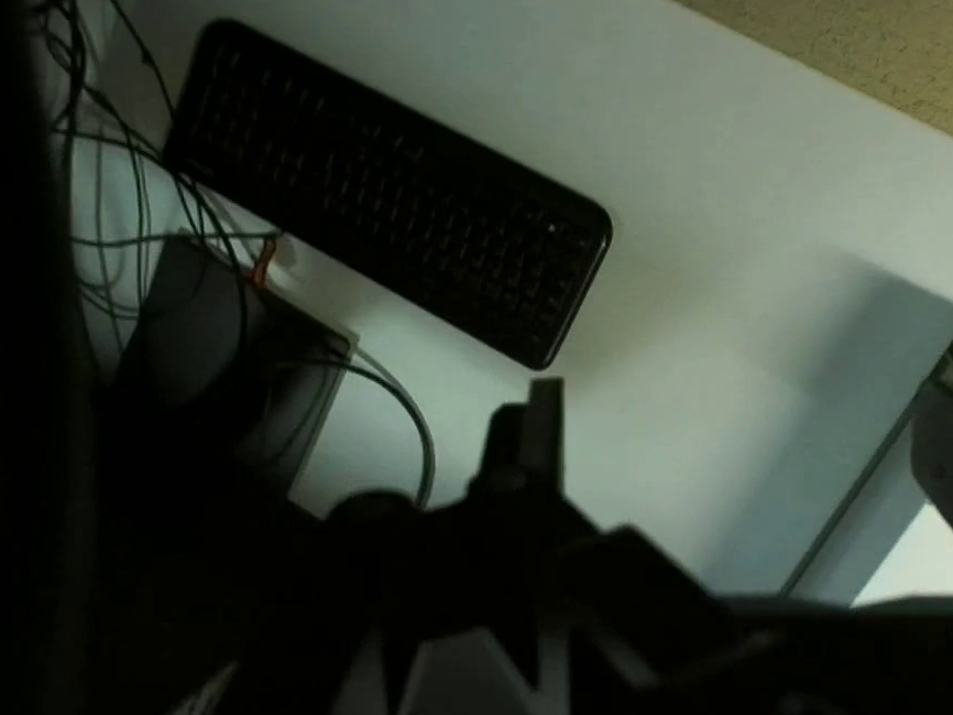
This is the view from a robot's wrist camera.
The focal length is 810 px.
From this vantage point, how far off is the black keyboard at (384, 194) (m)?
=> It's 0.765 m away.
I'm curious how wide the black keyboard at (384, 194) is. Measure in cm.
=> I'd estimate 16.3 cm.
